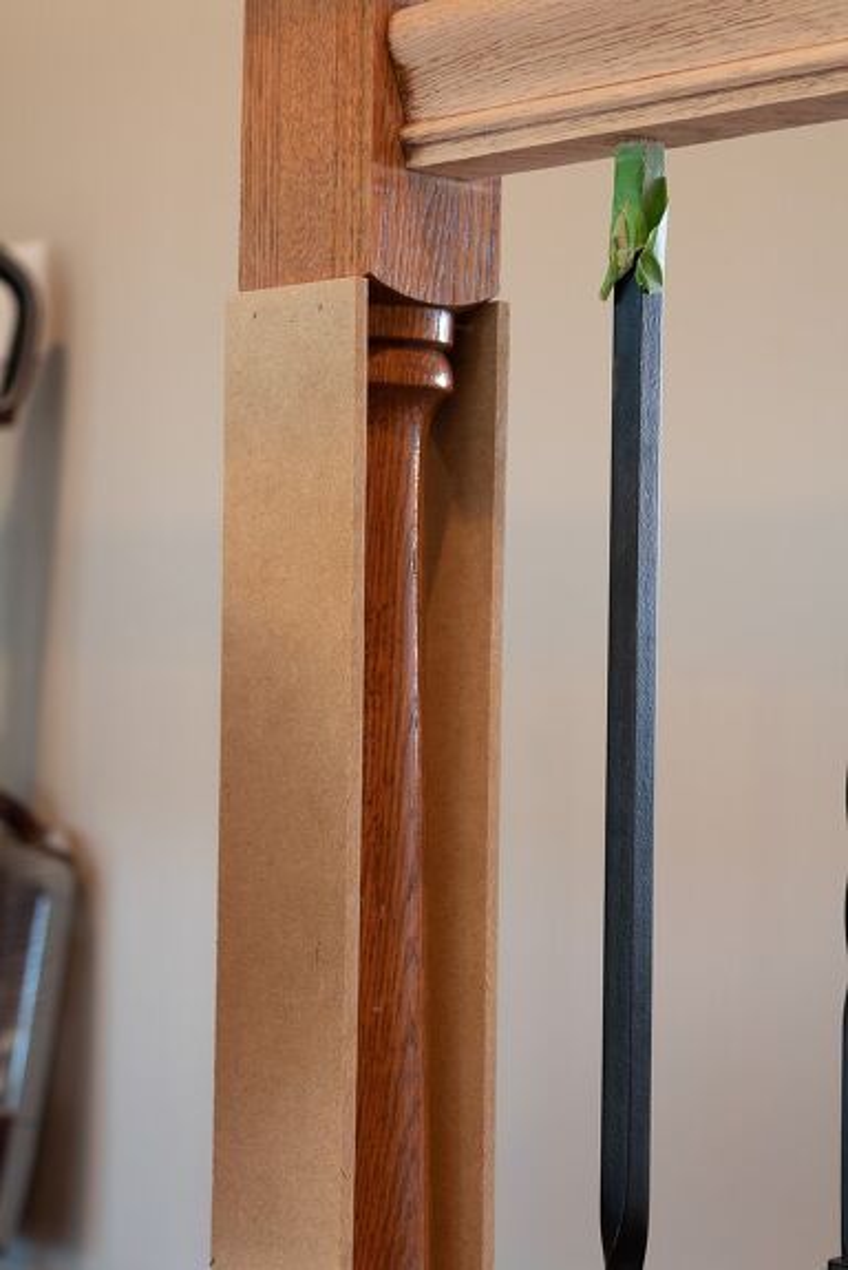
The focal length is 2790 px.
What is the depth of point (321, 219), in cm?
110.2
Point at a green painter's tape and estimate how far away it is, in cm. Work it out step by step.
Position in the image: (639, 217)
Edges: (643, 142), (643, 290)
Span in the image = 290 - 142 = 148 px
Physical span ≈ 5.6 cm
Depth = focal length * physical span / span in the image = 2790 * 5.6 / 148 = 105.6 cm
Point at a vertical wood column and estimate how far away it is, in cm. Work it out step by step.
Position in the image: (394, 796)
Edges: (387, 1266), (400, 305)
Span in the image = sqrt((400 - 387)^2 + (1266 - 305)^2) = 961 px
Physical span ≈ 38.7 cm
Depth = focal length * physical span / span in the image = 2790 * 38.7 / 961 = 112.4 cm
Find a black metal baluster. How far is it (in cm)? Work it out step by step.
Position in the image: (628, 778)
Edges: (619, 1264), (637, 283)
Span in the image = sqrt((637 - 619)^2 + (1264 - 283)^2) = 981 px
Physical span ≈ 37.1 cm
Depth = focal length * physical span / span in the image = 2790 * 37.1 / 981 = 105.5 cm
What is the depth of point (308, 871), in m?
1.096
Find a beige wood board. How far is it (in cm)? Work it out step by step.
Position in the image: (464, 782)
Edges: (458, 1266), (478, 312)
Span in the image = sqrt((478 - 458)^2 + (1266 - 312)^2) = 954 px
Physical span ≈ 39.5 cm
Depth = focal length * physical span / span in the image = 2790 * 39.5 / 954 = 115.5 cm
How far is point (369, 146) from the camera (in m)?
1.085
